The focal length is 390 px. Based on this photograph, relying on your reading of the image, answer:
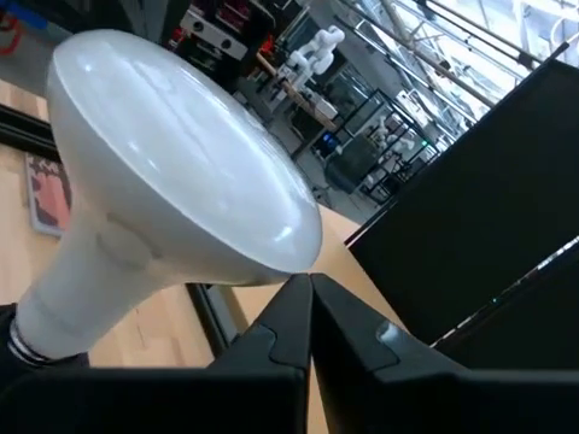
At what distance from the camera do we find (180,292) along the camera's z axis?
0.557 m

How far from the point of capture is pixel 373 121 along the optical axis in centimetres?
510.2

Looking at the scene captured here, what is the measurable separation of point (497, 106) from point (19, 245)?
1.274 metres

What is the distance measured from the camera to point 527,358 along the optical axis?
1.003 metres

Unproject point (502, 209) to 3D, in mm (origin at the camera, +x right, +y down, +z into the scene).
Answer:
(592, -22, 1115)

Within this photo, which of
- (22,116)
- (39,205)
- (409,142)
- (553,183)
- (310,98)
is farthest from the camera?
(409,142)

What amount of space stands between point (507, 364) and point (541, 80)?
31.85 inches

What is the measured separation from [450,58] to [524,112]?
4109mm

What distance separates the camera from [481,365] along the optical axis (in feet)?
3.469

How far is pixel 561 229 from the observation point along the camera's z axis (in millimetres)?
1024

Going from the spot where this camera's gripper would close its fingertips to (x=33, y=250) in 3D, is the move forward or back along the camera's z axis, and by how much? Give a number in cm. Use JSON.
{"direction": "forward", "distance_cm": 31.4}

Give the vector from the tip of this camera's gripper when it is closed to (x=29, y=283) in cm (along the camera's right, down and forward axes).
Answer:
(-27.8, 5.1, 28.3)

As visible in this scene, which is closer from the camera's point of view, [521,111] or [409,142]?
[521,111]

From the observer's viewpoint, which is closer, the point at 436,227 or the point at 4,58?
the point at 436,227

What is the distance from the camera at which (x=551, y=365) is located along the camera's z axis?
3.196 feet

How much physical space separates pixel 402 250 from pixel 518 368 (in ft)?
1.412

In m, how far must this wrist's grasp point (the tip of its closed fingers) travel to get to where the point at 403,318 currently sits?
1.173

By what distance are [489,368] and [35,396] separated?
1.214 metres

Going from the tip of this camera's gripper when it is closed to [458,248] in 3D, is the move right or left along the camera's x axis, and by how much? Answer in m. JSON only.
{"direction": "right", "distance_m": 0.484}

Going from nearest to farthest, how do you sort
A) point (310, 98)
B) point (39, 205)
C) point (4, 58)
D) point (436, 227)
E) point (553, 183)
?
point (39, 205)
point (553, 183)
point (436, 227)
point (4, 58)
point (310, 98)

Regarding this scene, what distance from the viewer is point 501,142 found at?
3.829 feet

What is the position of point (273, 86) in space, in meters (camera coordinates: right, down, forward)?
(-0.146, -1.124, 3.351)

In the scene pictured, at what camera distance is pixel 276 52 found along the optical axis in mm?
3612

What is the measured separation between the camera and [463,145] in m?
1.227

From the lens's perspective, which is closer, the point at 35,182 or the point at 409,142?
the point at 35,182

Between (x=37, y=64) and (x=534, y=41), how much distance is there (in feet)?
13.135

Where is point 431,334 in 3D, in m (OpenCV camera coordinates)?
(0.408, 0.340, 1.145)
